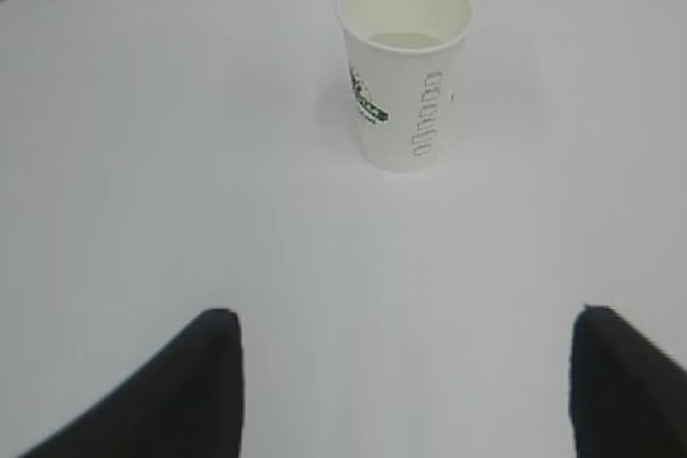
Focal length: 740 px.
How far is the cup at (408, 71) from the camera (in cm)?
45.6
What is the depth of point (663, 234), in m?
0.47
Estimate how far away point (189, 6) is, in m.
0.65
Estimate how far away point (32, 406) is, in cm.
38.9
